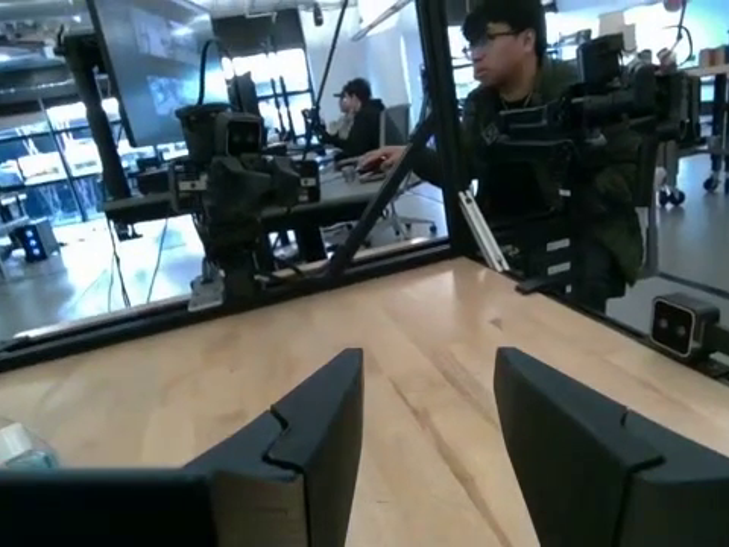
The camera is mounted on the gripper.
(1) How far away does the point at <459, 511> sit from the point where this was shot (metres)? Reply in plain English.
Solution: The point at <459, 511> sits 0.31 metres from the camera.
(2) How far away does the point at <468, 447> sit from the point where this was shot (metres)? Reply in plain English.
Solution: The point at <468, 447> sits 0.36 metres from the camera.
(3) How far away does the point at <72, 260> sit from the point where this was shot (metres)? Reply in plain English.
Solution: The point at <72, 260> sits 4.82 metres from the camera.
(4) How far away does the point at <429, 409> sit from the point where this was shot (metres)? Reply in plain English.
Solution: The point at <429, 409> sits 0.42 metres from the camera.
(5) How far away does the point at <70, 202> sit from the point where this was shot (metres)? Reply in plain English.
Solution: The point at <70, 202> sits 4.52 metres from the camera.
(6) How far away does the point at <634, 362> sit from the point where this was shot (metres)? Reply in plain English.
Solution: The point at <634, 362> sits 0.42 metres from the camera.
